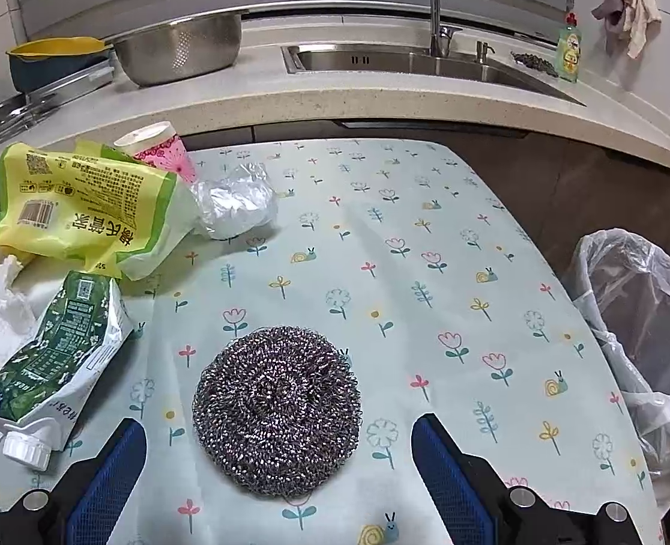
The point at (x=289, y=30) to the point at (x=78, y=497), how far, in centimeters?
102.4 centimeters.

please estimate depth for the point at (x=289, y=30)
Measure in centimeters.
81.9 centimeters.

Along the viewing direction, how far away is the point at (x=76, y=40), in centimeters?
68.1 centimeters.

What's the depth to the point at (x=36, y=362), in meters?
0.163 meters.

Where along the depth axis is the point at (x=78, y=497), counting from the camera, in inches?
2.3 inches.

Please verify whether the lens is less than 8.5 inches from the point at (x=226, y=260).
No.

